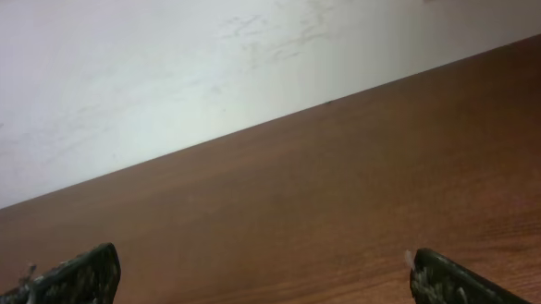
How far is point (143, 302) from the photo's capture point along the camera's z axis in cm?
32.1

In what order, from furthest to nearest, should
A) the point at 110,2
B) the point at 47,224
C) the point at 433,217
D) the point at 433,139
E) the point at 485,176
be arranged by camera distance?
the point at 47,224
the point at 110,2
the point at 433,139
the point at 485,176
the point at 433,217

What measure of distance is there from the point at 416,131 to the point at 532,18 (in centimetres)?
39.3

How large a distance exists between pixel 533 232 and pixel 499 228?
0.073ft

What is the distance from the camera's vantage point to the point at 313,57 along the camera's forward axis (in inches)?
22.85

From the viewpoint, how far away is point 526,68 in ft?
1.61

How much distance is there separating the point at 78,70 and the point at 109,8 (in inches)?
5.30

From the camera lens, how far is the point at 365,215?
32.9cm

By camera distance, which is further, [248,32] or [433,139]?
[248,32]

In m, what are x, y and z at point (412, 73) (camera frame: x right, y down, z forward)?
(0.289, -0.159, 0.608)

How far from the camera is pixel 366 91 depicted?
60.8 centimetres

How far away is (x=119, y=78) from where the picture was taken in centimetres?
57.2

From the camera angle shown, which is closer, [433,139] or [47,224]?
[433,139]

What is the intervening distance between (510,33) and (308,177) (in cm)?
52.1

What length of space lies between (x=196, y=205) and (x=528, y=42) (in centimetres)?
68.1

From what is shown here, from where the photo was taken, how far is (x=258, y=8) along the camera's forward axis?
534 millimetres

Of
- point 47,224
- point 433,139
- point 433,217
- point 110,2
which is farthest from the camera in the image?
point 47,224

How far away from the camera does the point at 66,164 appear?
650 mm

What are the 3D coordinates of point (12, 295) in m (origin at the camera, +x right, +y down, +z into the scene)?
(-0.053, 0.029, 0.060)

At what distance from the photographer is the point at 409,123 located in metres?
0.46

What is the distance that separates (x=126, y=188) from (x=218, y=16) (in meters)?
0.37

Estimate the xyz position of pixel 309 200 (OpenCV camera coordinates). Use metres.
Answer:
(0.049, 0.061, 0.380)

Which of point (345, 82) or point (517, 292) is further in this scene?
point (345, 82)
